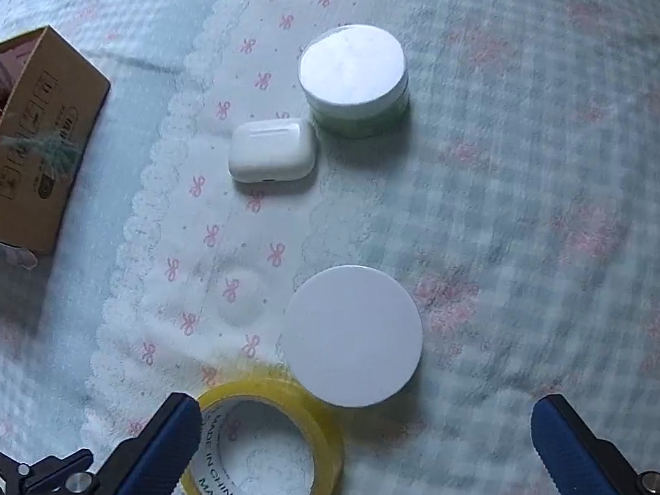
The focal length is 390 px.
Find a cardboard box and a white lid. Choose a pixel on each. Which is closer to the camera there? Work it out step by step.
Cardboard box: pixel (46, 140), depth: about 21.5 cm
White lid: pixel (351, 329), depth: about 18.4 cm
Depths: 18.4 < 21.5
Closer to the camera: white lid
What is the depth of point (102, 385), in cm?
23.9
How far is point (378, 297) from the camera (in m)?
0.184
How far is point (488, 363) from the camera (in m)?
0.223
